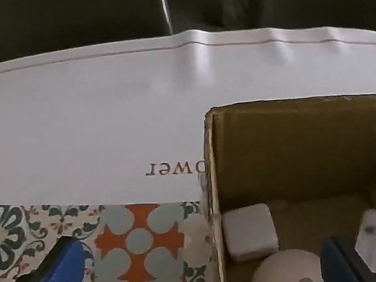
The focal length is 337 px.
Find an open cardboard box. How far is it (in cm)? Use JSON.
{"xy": [343, 102], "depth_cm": 21.6}
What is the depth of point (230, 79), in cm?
45.4
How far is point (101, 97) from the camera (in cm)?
45.5
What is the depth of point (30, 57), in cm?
54.0
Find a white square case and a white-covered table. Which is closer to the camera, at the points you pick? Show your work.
White square case: pixel (249, 231), depth ≈ 28.3 cm
White-covered table: pixel (97, 107), depth ≈ 44.5 cm
Depths: 28.3 < 44.5
Closer to the camera: white square case
